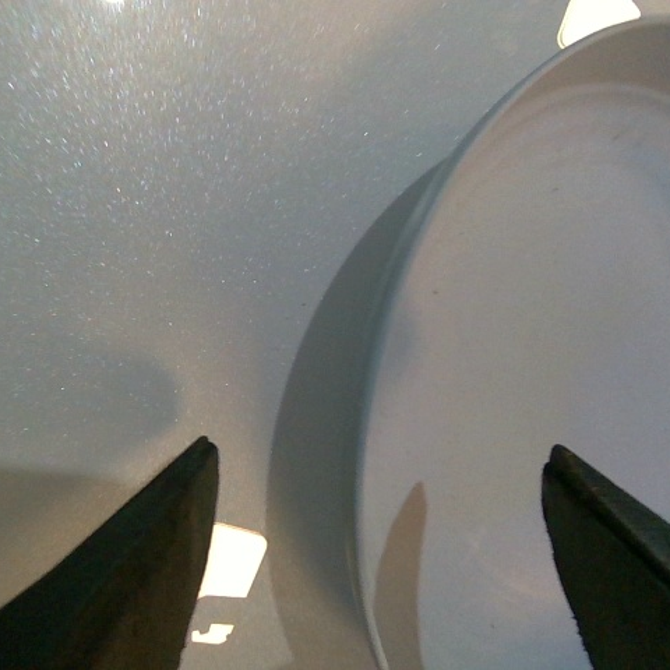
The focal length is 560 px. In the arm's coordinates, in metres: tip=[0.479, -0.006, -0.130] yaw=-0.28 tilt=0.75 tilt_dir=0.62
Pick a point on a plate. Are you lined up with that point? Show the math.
Plate: at (579, 299)
Going straight down, the gripper lands at: (302, 439)
Offset right in the picture: about 0.075 m
Offset up in the picture: about 0.036 m
Picture right, in the arm's axes = (cos(yaw), sin(yaw)) = (cos(-0.28), sin(-0.28)) = (0.961, -0.276)
Picture up, in the arm's axes = (-sin(yaw), cos(yaw)) = (0.276, 0.961)
Move = offset right * picture right + offset up * picture up = 0.075 * (0.961, -0.276) + 0.036 * (0.276, 0.961) = (0.082, 0.014) m
New position = tip + move = (0.479, -0.006) + (0.082, 0.014) = (0.561, 0.008) m
Distance to move = sqrt(0.082^2 + 0.014^2) = 0.083 m
Lined up (within 0.02 m)? 0.083 >= 0.02, so no
